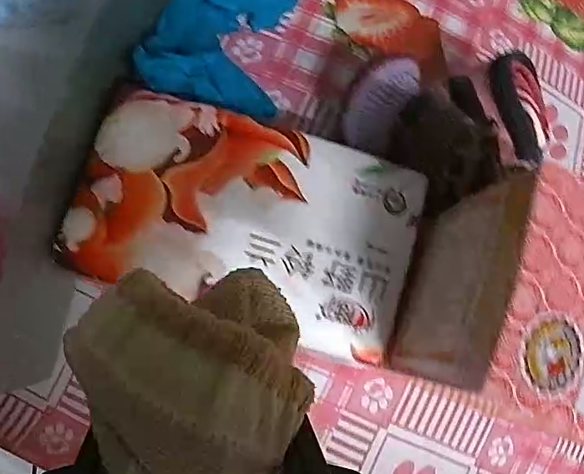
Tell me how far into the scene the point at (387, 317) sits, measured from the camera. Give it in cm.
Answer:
About 22cm from the camera.
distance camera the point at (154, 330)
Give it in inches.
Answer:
The depth is 4in.
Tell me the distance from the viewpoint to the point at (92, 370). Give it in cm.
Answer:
Looks like 9cm.
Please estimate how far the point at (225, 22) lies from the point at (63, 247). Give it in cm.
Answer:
I'd say 16cm.
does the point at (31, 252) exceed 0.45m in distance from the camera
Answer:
no
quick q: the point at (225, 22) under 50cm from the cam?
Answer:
yes
